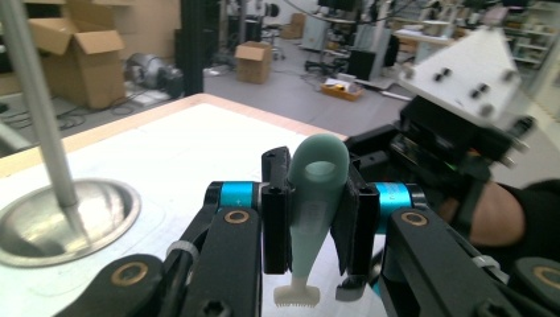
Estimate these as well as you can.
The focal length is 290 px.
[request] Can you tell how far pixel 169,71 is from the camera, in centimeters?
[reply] 229.1 cm
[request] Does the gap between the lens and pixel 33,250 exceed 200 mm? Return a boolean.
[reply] true
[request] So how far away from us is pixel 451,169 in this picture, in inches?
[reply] 6.9 in
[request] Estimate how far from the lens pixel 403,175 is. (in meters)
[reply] 0.191 m
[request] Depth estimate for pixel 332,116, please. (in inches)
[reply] 95.0 in
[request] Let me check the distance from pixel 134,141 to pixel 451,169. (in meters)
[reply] 0.478 m
